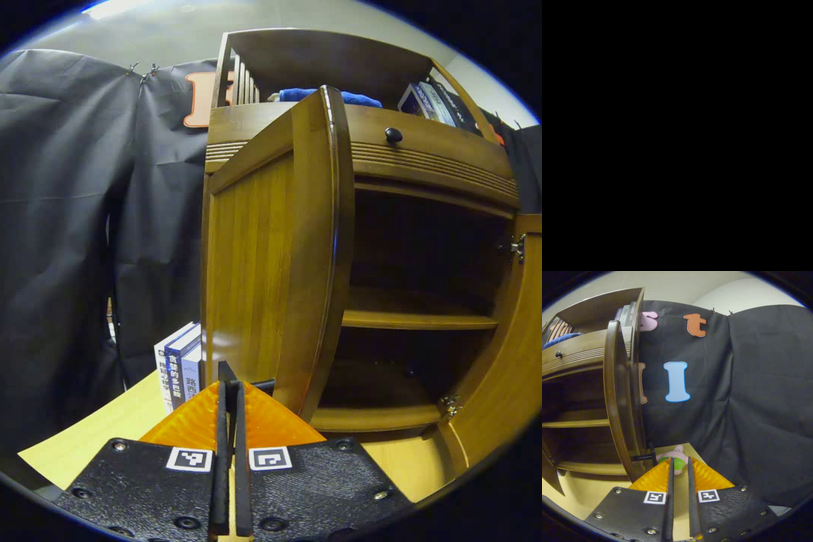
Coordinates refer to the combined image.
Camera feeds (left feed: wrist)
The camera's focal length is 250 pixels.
- 3D dist the spot at (x=193, y=260) to the black knob @ (x=394, y=135): 68cm
- the spot at (x=383, y=316) distance from viewpoint: 34cm
- sensor-to-black knob @ (x=394, y=135) distance: 25cm
- the shelf @ (x=413, y=320) distance to camera: 32cm
